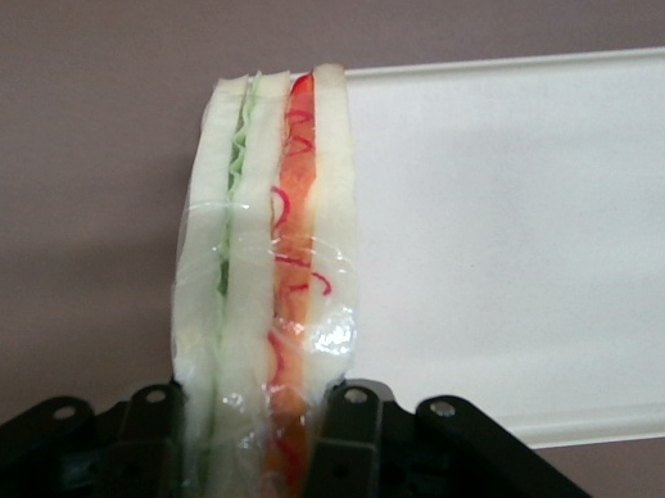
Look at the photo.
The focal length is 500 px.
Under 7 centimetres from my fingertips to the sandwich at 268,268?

yep

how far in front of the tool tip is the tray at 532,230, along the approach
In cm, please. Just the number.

18.0

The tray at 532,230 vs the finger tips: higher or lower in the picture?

higher

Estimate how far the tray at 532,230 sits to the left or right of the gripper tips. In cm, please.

right: 17.1

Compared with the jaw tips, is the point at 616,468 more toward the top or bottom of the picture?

bottom

